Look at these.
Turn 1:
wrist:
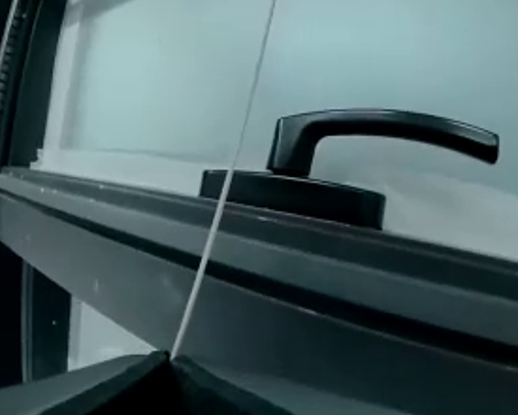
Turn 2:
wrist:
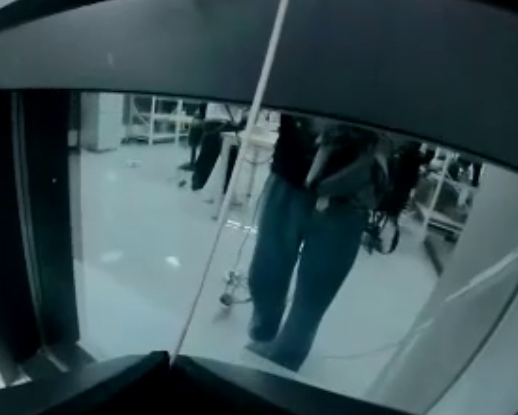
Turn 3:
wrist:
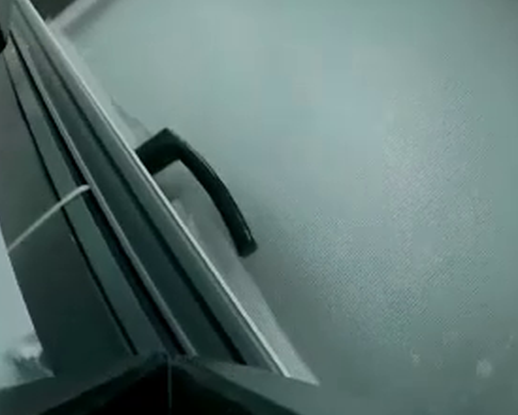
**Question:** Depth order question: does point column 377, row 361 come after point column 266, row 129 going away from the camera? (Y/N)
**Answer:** N

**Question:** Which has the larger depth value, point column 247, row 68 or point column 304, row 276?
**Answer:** point column 247, row 68

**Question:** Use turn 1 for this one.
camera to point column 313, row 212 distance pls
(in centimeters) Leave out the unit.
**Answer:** 18

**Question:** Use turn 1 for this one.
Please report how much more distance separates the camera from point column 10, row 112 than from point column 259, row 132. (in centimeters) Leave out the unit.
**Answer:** 12

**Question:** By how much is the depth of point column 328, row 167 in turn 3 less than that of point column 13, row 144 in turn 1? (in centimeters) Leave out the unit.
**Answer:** 12

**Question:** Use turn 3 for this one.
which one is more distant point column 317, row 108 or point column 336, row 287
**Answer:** point column 317, row 108

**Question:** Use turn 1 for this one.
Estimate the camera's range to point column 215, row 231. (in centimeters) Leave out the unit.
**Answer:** 17

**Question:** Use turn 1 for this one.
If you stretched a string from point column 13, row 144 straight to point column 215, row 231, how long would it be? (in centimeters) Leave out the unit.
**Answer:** 49

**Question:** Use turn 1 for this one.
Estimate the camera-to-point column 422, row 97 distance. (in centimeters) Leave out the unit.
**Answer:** 21

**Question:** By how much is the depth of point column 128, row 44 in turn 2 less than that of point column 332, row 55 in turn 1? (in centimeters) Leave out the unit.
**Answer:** 5

